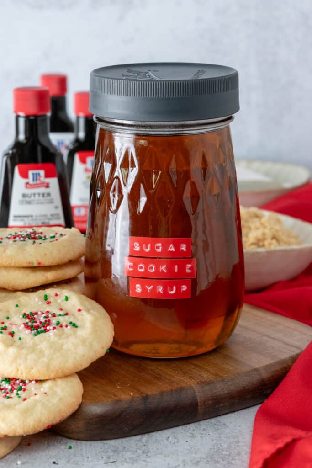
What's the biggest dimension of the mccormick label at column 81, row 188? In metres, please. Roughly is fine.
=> roughly 0.05 m
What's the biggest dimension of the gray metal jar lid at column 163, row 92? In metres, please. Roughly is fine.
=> roughly 0.07 m
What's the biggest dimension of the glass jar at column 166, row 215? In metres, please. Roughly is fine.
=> roughly 0.14 m
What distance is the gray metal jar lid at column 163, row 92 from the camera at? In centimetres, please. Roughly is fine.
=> roughly 47 cm
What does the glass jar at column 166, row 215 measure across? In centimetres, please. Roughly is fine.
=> roughly 7 cm
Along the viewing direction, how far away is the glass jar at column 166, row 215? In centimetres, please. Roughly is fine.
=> roughly 48 cm
